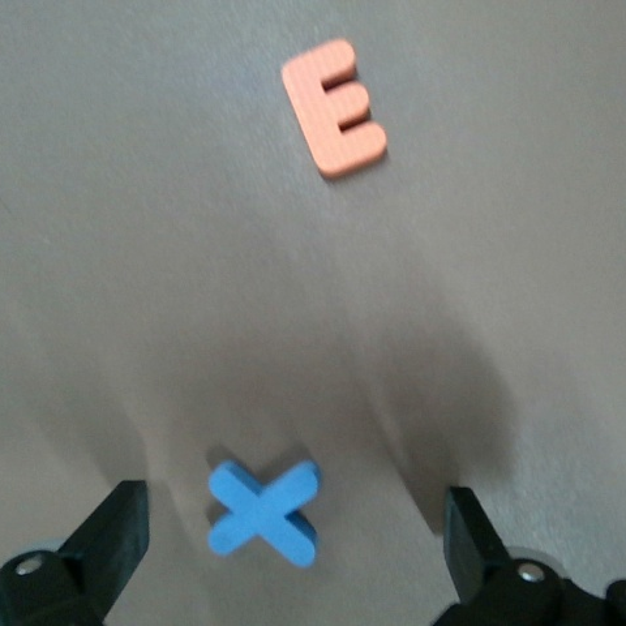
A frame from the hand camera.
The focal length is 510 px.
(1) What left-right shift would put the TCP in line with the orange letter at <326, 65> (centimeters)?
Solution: About 1.0 centimetres right, I think.
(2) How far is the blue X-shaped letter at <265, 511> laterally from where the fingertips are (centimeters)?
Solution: Around 0.8 centimetres left.
